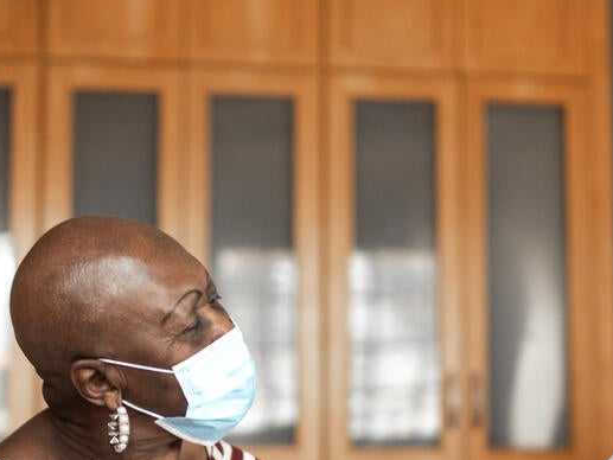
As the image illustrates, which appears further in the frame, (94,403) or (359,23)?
(359,23)

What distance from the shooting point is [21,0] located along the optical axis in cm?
393

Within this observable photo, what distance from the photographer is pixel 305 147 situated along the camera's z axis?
403 centimetres

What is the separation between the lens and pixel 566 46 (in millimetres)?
4226

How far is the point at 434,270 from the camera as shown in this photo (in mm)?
4049

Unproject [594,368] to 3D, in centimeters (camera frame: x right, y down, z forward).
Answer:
(96, 46, 407)

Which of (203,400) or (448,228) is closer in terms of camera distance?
(203,400)

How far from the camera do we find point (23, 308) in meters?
1.28

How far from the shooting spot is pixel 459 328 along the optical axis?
4011mm

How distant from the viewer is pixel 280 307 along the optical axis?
155 inches

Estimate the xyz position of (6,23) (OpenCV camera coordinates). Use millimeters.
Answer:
(-976, -673, 3910)

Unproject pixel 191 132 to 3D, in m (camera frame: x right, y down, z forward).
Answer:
(-0.38, -0.32, 3.97)

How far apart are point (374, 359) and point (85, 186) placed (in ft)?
3.61

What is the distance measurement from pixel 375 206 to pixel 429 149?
276 millimetres

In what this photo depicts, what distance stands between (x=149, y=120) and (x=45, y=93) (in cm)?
35

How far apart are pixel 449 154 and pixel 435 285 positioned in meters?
0.44

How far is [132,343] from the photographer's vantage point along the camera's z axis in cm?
130

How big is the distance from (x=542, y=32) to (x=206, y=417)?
10.3 ft

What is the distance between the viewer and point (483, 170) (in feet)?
13.5

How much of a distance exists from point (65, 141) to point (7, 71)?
29 centimetres
